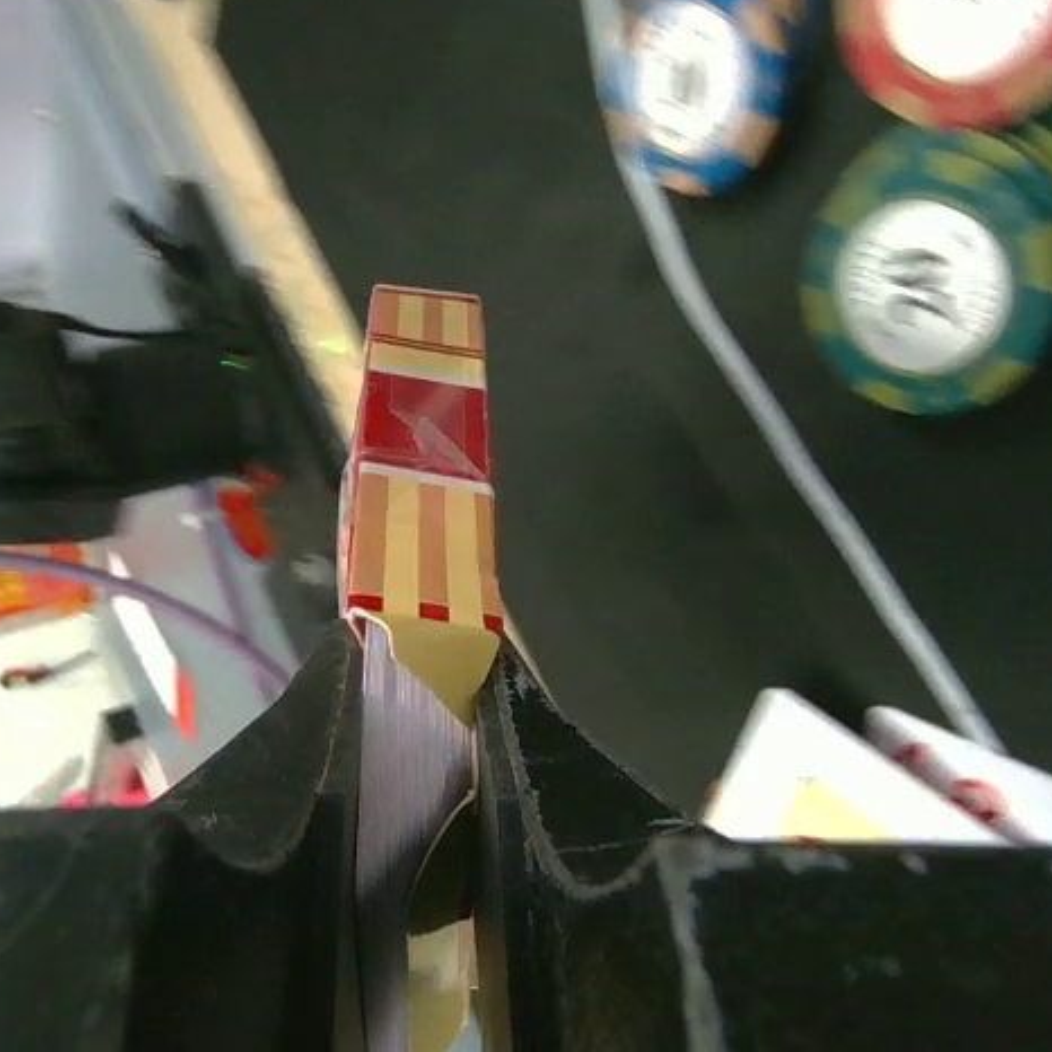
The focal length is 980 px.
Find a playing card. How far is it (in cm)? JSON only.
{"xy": [1037, 809], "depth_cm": 17.5}
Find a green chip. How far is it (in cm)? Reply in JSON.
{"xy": [937, 283], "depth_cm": 14.7}
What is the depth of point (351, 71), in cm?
30.7
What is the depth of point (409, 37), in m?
0.28
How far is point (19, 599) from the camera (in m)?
0.75
